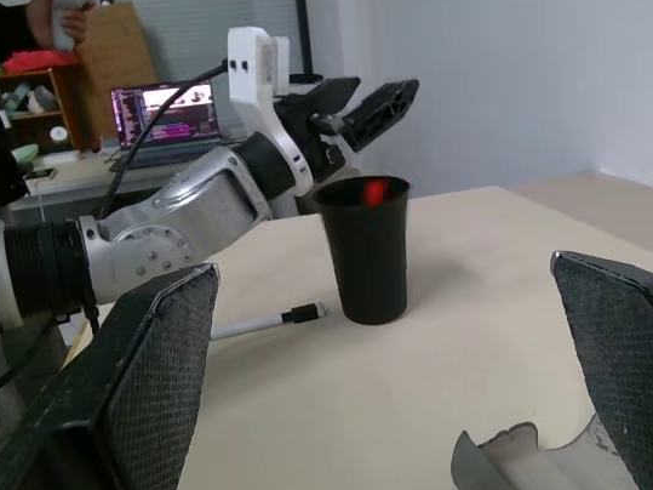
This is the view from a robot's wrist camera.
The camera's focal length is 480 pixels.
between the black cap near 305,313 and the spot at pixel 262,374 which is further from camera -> the black cap near 305,313
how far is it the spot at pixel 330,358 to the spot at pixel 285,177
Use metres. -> 0.146 metres
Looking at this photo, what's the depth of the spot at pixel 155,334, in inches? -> 2.7 inches
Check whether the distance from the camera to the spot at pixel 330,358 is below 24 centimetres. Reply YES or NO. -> NO
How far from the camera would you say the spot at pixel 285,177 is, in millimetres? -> 342 millimetres
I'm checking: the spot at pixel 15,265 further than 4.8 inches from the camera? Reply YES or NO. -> YES
